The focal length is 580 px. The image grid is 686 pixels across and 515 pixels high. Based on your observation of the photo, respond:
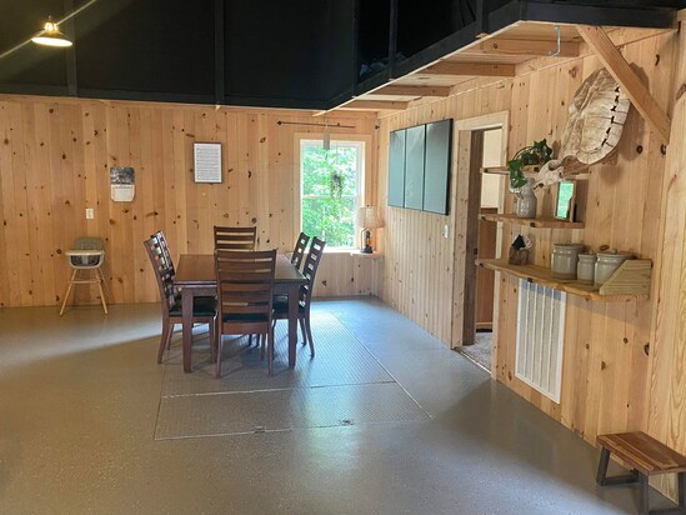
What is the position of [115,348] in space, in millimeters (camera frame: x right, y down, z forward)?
(-1955, 779, 5105)

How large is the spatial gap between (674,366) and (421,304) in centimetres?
329

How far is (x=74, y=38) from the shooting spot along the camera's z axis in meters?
5.27

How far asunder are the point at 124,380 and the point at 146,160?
317 centimetres

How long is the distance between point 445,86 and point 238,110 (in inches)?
108

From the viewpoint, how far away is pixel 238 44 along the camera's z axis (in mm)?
5658

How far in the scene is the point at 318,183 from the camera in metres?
7.28

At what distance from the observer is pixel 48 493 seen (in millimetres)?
2818

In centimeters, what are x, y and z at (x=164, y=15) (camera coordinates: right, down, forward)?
(-166, -224, 545)

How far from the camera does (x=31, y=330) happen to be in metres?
5.64

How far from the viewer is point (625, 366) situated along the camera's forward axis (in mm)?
3011

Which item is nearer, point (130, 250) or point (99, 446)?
point (99, 446)

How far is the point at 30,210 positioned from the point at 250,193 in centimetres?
239

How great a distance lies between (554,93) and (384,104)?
104 inches

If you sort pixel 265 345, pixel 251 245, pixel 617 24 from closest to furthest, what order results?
pixel 617 24 → pixel 265 345 → pixel 251 245

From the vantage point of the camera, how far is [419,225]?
5.94m

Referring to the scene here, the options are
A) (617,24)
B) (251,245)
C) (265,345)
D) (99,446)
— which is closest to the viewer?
(617,24)

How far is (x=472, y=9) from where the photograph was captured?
366cm

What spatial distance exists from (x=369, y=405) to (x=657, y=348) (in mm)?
1822

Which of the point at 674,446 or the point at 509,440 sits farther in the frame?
the point at 509,440

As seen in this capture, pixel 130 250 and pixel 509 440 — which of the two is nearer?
pixel 509 440

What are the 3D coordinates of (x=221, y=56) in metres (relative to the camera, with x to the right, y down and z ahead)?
(-1.16, -1.92, 5.60)

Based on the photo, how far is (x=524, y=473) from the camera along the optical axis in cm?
303
